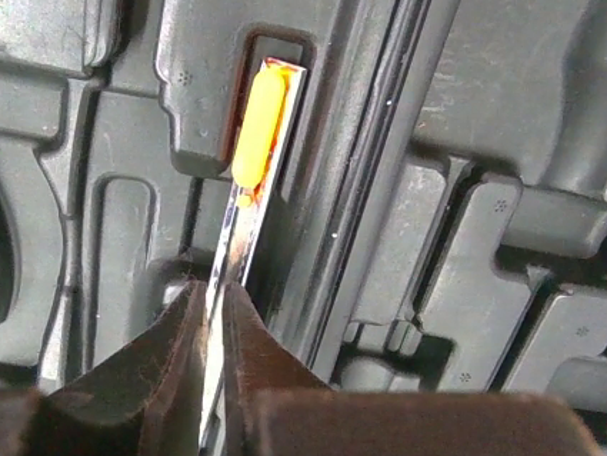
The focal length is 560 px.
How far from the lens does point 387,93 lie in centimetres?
12.7

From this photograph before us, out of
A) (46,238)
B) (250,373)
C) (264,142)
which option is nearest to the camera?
(250,373)

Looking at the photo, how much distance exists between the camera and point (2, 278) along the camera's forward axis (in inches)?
6.04

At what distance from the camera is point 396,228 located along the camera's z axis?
15.1cm

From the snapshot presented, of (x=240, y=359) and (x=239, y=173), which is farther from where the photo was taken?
(x=239, y=173)

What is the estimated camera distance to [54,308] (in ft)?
0.54

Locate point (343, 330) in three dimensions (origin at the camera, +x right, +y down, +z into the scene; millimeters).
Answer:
(11, 29, 157)

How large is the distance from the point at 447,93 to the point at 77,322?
12.8cm

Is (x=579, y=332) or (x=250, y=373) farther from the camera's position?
(x=579, y=332)

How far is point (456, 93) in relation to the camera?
0.15m

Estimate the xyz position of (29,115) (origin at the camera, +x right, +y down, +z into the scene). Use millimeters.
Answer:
(-74, -31, 143)

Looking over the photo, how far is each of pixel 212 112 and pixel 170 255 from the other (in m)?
0.05

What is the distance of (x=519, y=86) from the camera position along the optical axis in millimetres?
147

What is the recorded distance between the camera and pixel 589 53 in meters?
0.15

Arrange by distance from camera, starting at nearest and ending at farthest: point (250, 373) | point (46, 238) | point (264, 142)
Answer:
point (250, 373) < point (264, 142) < point (46, 238)

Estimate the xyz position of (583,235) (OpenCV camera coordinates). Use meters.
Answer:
(0.083, 0.002, 0.176)

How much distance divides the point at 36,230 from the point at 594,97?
158 millimetres

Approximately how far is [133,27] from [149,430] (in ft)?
0.34

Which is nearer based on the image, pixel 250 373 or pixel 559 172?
pixel 250 373

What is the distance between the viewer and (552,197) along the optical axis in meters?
0.17

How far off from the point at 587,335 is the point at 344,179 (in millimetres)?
92

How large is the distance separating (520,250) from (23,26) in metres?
0.15

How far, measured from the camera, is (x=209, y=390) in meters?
0.16
